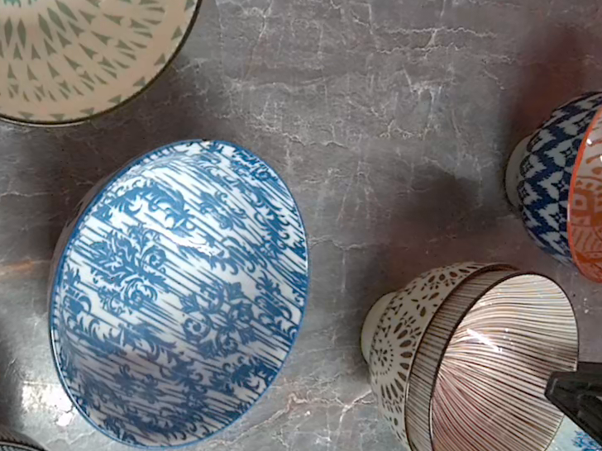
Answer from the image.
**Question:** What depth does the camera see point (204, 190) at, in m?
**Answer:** 0.251 m

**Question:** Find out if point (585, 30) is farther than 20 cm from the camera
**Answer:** yep

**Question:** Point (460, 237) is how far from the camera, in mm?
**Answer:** 427 mm

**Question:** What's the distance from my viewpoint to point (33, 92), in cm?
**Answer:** 17.5 cm

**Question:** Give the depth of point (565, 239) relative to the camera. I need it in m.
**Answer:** 0.395 m

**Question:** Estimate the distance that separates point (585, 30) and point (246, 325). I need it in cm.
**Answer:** 34.7 cm

